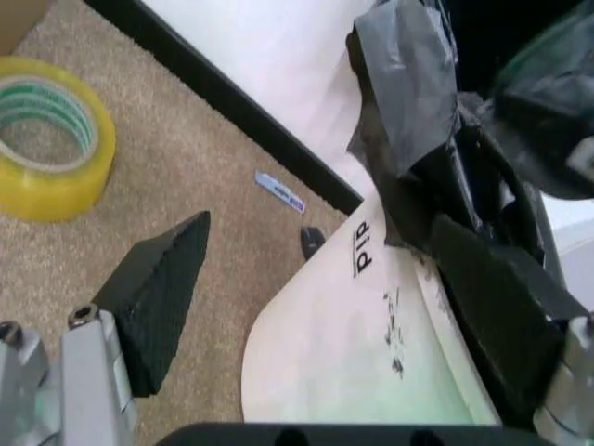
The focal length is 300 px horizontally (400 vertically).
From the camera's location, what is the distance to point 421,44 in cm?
17.1

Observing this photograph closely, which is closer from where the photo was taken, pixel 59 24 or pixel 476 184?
pixel 476 184

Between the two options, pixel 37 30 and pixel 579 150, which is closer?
pixel 579 150

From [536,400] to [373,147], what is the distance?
13.6 cm

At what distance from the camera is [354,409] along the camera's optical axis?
0.21 meters

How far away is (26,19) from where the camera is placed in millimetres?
337

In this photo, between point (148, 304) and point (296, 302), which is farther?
point (296, 302)

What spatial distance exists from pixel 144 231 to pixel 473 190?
1.124ft

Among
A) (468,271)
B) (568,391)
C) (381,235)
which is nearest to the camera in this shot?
(568,391)

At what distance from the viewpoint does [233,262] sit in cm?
43.2

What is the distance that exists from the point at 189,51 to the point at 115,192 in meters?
0.21

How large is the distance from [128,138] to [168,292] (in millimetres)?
358

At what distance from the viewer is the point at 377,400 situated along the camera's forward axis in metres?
0.20

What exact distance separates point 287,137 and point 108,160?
30.4 centimetres

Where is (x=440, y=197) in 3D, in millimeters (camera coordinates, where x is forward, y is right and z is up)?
(166, 79, 12)

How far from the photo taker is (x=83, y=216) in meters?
0.32

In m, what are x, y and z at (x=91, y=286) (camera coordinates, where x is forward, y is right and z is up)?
(0.300, -0.206, -0.045)

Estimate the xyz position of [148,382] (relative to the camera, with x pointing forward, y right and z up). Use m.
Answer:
(0.084, -0.042, -0.033)

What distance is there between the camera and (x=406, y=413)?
7.05 inches

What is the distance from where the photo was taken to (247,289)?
431 millimetres

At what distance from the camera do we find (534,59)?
13.4 centimetres

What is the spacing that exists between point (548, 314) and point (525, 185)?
0.09m

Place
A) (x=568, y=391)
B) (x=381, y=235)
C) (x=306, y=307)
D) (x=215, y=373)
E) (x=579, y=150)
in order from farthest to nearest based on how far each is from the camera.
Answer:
(x=215, y=373) → (x=306, y=307) → (x=381, y=235) → (x=579, y=150) → (x=568, y=391)
